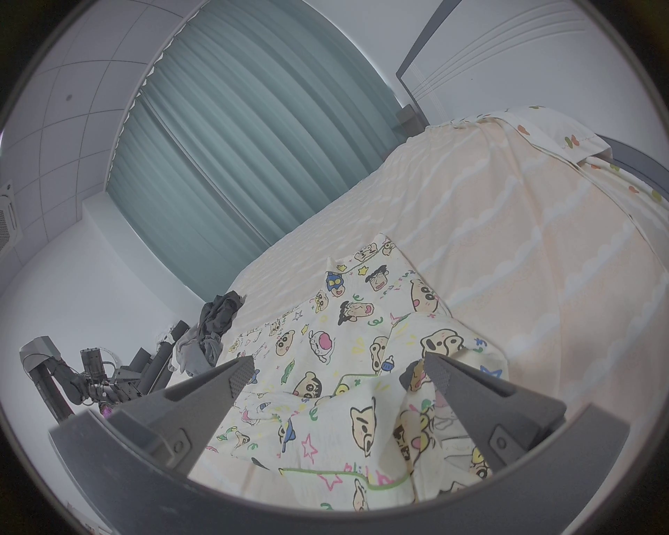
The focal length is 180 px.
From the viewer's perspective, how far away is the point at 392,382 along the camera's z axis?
0.363 ft

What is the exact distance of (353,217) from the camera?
641mm

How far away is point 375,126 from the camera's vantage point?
1.186m

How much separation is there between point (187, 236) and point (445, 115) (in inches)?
100.01

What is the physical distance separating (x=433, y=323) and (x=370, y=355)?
0.088 meters

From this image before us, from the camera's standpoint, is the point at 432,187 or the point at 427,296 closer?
the point at 427,296

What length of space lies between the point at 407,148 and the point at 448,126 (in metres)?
0.150

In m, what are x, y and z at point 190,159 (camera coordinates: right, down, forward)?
(-1.359, -1.027, 1.266)

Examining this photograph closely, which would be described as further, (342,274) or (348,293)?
(342,274)

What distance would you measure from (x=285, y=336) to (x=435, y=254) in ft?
1.002

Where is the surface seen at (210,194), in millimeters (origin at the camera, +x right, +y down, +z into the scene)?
(-1211, -711, 1481)

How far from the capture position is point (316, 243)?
0.697m

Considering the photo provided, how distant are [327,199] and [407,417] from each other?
160.1 centimetres

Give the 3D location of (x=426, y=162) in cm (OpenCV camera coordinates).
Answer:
(19.6, -22.2, 32.6)

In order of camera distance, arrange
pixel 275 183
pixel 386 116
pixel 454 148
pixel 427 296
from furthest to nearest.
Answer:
pixel 275 183 → pixel 386 116 → pixel 454 148 → pixel 427 296

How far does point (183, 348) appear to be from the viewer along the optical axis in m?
0.741

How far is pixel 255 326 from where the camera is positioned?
0.493 metres

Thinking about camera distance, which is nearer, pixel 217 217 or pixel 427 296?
pixel 427 296

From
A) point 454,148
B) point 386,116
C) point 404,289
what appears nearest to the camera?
point 404,289

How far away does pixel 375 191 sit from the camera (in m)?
0.626

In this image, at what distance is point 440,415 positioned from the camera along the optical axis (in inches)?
4.29

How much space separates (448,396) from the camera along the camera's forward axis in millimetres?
63

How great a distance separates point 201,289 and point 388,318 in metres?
2.800
